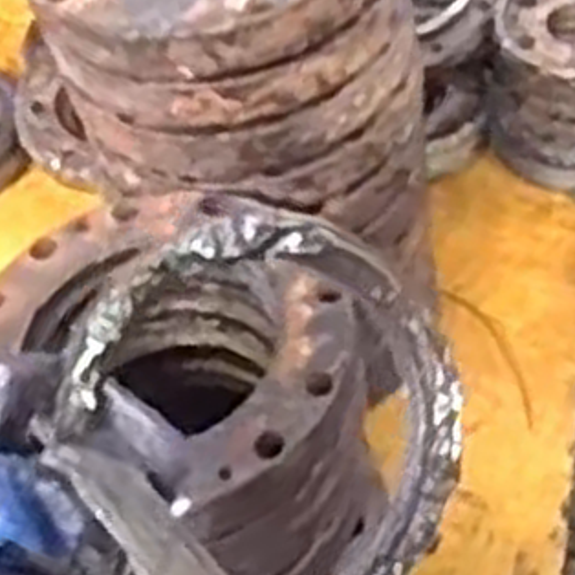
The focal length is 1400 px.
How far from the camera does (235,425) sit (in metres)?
0.660

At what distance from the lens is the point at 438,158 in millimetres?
1071

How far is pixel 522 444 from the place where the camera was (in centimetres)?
93.0

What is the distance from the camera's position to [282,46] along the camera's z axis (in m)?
0.692

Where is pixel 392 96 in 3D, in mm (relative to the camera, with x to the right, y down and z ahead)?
(59, -107, 782)

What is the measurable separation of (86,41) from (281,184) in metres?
0.136

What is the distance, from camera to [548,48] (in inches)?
38.59

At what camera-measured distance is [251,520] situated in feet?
2.196

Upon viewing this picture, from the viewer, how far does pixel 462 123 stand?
1071 millimetres

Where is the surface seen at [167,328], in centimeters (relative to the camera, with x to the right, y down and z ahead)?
(-6.7, 2.3, 80.0)

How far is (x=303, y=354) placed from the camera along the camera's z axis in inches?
26.75

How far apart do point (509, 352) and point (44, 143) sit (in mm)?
404

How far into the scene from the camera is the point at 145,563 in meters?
0.393

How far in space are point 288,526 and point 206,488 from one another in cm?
6.3

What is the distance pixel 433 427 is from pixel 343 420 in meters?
0.153

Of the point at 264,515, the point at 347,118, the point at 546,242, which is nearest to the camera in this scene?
the point at 264,515

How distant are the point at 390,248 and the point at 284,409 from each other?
8.97 inches

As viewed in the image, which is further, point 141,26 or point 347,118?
point 347,118

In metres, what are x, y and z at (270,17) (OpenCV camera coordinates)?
(-0.008, -0.131, 0.680)

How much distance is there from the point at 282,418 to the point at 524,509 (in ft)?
0.979

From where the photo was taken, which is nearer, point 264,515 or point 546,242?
point 264,515

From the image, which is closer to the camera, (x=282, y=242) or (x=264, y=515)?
(x=282, y=242)

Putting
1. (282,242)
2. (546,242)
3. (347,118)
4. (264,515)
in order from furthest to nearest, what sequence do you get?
(546,242)
(347,118)
(264,515)
(282,242)
